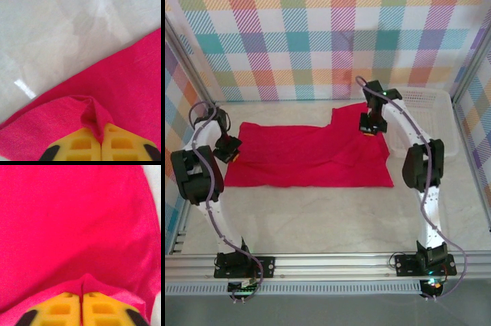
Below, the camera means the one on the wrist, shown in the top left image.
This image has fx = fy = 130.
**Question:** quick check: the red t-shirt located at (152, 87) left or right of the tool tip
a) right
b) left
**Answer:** a) right

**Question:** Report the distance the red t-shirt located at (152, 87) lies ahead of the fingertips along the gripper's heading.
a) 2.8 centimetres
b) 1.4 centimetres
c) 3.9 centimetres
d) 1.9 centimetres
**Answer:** c) 3.9 centimetres

